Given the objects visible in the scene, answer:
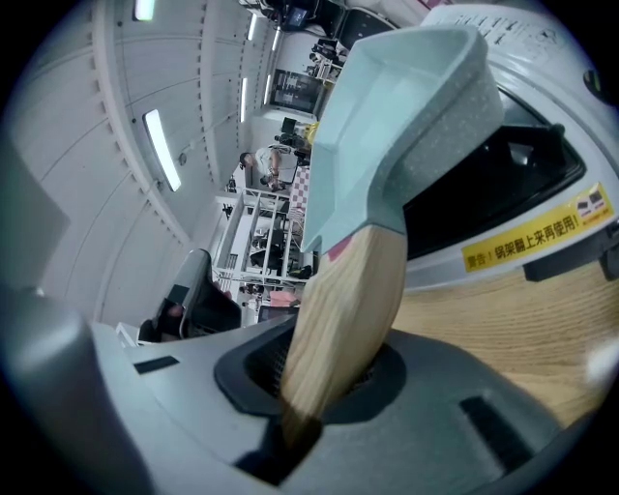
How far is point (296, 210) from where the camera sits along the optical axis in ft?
6.202

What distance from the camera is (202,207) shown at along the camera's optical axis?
3.220m

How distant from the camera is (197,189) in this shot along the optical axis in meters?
2.795

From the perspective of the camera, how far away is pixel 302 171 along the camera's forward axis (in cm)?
189.5

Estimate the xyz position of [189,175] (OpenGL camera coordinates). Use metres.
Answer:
(-2.508, 1.420, -2.327)

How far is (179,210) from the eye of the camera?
2284 mm

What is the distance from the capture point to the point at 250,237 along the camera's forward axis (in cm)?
290.6

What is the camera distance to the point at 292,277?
253.0 centimetres

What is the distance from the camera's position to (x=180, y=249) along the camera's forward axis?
2.528 m

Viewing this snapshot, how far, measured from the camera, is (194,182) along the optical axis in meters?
2.616

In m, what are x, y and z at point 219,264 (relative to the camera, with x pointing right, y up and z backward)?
(-1.664, -0.366, -2.383)
